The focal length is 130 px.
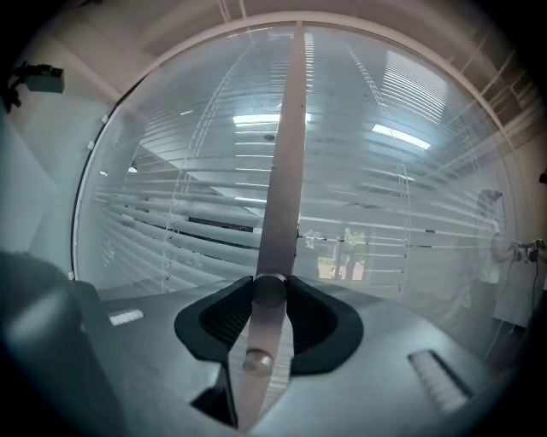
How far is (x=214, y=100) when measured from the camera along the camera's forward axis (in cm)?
22.9

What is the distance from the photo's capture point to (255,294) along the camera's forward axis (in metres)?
0.11
